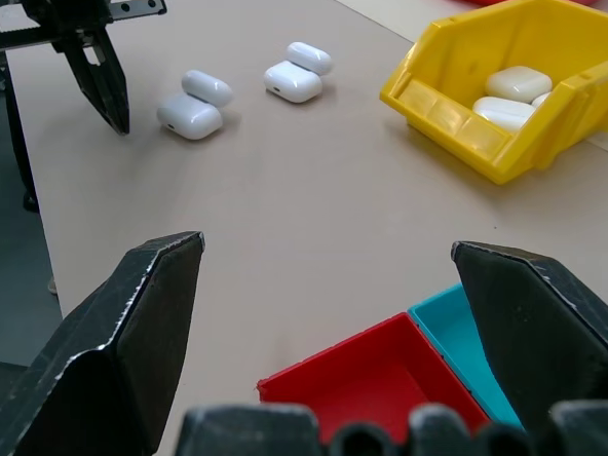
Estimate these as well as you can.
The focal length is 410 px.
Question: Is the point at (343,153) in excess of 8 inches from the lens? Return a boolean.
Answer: true

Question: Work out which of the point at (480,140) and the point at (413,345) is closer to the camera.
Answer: the point at (413,345)

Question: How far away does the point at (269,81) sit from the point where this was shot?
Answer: 13.8 inches

